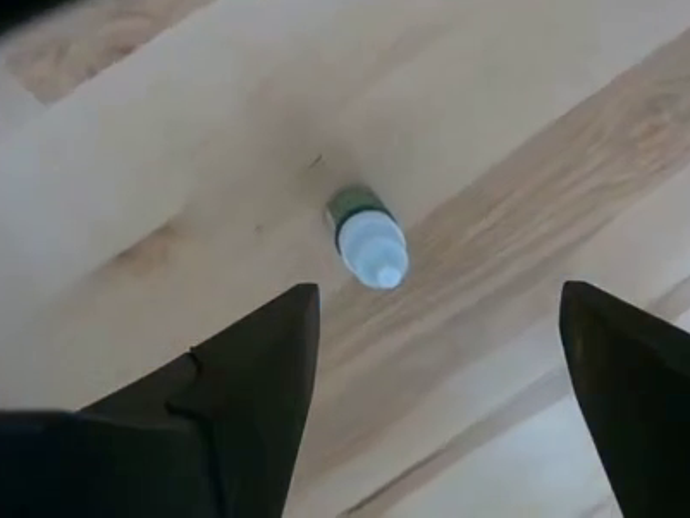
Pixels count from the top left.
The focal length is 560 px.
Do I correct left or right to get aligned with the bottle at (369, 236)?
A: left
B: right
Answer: A
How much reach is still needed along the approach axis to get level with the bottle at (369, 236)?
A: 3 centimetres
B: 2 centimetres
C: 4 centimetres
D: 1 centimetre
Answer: C
